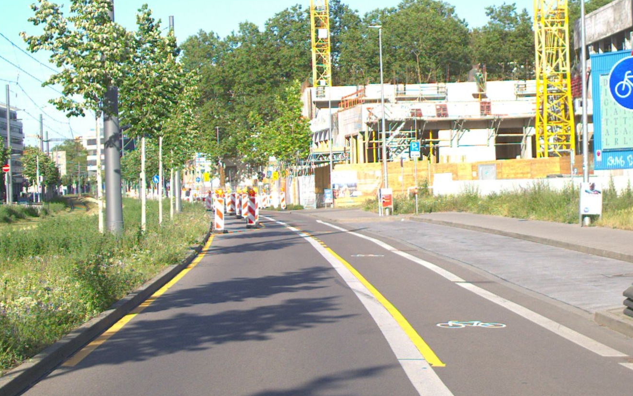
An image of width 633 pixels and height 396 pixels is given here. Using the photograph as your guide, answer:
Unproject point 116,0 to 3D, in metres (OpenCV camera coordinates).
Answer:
(-3.76, -3.68, 31.08)

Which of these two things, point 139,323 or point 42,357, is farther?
point 139,323

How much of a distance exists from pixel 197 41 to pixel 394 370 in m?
31.1

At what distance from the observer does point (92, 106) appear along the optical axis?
104 feet

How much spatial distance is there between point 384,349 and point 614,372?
2625 mm

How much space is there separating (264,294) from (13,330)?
9701 millimetres

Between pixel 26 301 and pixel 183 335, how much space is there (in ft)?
5.44

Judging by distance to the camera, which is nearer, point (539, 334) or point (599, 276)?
point (539, 334)

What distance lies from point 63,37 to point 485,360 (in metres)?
19.1

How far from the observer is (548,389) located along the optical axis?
489 inches

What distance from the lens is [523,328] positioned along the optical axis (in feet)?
58.2

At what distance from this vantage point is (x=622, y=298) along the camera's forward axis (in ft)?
72.7

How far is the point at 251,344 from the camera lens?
15909 mm

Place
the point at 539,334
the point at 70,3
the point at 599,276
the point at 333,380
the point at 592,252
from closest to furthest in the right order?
the point at 333,380 → the point at 539,334 → the point at 599,276 → the point at 70,3 → the point at 592,252

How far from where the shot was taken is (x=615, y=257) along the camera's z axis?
3169 centimetres

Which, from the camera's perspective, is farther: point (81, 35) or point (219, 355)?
point (81, 35)

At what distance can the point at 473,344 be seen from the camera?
16.0 meters

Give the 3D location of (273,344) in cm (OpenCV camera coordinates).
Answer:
(-41, 140, 1590)

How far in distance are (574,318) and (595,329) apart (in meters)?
1.41

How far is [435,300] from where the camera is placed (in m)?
21.9

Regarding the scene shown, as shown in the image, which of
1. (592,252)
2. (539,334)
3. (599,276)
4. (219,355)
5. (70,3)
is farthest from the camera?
(592,252)

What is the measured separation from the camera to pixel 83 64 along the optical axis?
3081 centimetres

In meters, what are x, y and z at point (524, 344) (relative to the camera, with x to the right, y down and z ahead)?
(2.04, 1.42, 16.11)
